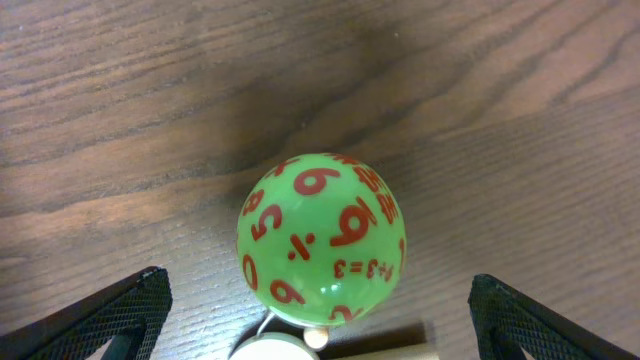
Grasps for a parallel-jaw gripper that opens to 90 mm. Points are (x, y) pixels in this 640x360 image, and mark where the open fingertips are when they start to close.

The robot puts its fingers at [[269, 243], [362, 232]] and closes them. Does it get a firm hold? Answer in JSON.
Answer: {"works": false, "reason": "too_narrow"}

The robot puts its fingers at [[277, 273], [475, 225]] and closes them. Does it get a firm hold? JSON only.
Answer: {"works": false, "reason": "finger_hits_object"}

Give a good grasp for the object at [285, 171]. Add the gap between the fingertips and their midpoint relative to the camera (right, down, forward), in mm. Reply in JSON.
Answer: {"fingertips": [[214, 257], [414, 211]], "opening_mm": 80, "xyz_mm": [0, 22, 127]}

